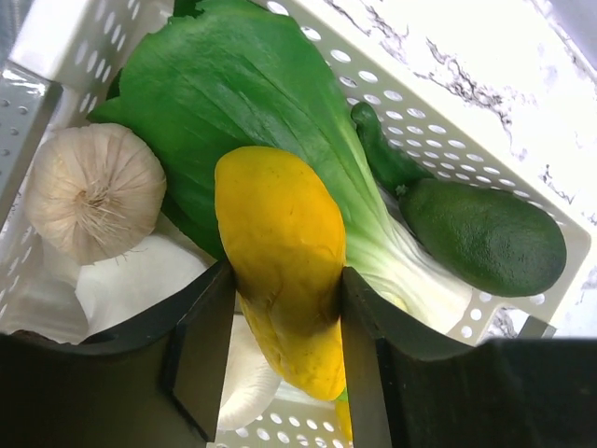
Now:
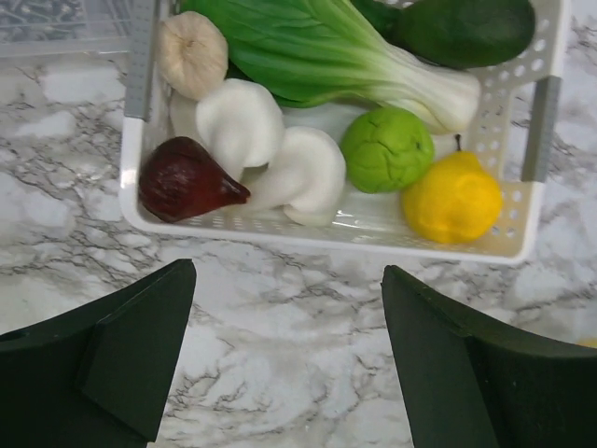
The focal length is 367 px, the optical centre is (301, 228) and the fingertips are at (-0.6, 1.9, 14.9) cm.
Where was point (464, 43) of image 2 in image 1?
[479, 269]
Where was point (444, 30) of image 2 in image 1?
[464, 245]
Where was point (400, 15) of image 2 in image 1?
[418, 177]
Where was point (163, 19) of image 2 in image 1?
[60, 124]
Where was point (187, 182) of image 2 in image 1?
out of view
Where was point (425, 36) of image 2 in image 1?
[439, 238]
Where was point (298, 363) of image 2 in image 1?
out of view
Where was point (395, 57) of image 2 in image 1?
[394, 249]
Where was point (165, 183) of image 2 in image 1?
out of view
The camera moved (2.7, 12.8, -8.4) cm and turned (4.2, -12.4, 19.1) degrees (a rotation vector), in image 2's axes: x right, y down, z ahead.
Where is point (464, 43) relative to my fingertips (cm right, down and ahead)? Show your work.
Match in image 1: (479, 269)
Lens distortion: small
With the camera's turn undone = (479, 269) rotated by (-4.2, 12.4, -19.1) degrees = (600, 219)
Shift in y = 219 - 43 = 176 px
Pixels from centre = 219 - 228 = -9 px
Depth = (focal length * move down - pixels from centre * move ahead) / shift = (367 * 12.8 - (-9) * (-8.4)) / 176 = (4697.6 - 75.6) / 176 = 4622 / 176 = 26.3 cm
Right of the camera ~ 11.8 cm
Down from the camera ~ -13.5 cm
From the fingertips = (right, down, depth) - fingertips = (11.8, -13.5, 26.3) - (-0.6, 1.9, 14.9) = (12.4, -15.4, 11.4) cm
If I closed now, would that point be between the fingertips? no
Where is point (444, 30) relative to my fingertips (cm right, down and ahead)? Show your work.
Match in image 1: (464, 245)
Lens distortion: small
With the camera's turn undone = (464, 245) rotated by (-4.2, 12.4, -19.1) degrees = (570, 200)
Shift in y = 200 - 30 = 170 px
Pixels from centre = 200 - 228 = -28 px
Depth = (focal length * move down - pixels from centre * move ahead) / shift = (367 * 12.8 - (-28) * (-8.4)) / 170 = (4697.6 - 235.2) / 170 = 4462.4 / 170 = 26.2 cm
Right of the camera ~ 10.4 cm
Down from the camera ~ -14.3 cm
From the fingertips = (right, down, depth) - fingertips = (10.4, -14.3, 26.2) - (-0.6, 1.9, 14.9) = (11.0, -16.2, 11.3) cm
If I closed now, would that point be between the fingertips? no
